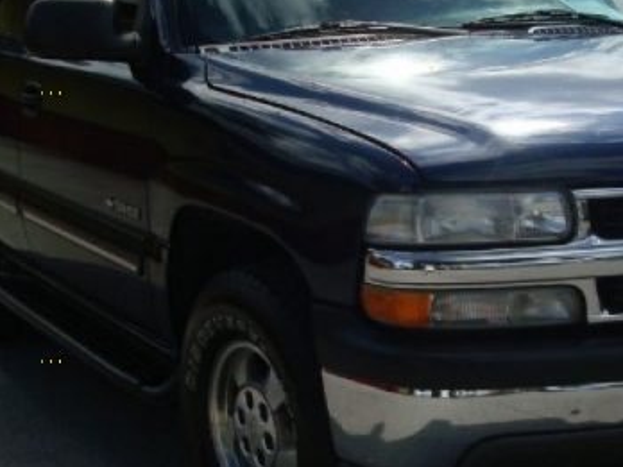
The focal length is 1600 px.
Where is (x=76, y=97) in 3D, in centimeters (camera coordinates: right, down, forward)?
(-78, -45, 537)

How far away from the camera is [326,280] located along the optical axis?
3783mm

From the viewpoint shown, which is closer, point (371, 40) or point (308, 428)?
point (308, 428)

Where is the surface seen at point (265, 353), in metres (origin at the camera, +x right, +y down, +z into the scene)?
(-0.11, 0.30, 4.03)

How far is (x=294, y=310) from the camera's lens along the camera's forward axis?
3.94 m

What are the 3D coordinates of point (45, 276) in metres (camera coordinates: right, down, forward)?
(-0.99, 0.16, 6.03)

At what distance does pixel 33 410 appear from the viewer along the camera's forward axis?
6.05m

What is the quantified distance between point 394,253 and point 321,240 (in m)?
0.25

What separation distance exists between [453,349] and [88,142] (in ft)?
6.77

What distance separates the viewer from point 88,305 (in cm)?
559

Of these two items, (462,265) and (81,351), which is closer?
(462,265)

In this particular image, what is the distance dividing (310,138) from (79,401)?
255 cm

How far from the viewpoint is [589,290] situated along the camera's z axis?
3.61 meters

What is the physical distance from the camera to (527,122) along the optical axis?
383 centimetres

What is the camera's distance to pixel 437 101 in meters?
4.04

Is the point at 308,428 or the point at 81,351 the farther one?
the point at 81,351

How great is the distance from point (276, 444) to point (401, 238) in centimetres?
84

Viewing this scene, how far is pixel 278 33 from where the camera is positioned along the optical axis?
4813 millimetres

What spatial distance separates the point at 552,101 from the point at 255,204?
80 centimetres

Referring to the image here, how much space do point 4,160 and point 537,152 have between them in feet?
10.1

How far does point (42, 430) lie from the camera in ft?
19.0

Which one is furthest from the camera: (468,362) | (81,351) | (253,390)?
(81,351)

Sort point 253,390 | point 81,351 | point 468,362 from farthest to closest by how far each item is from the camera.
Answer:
point 81,351 → point 253,390 → point 468,362
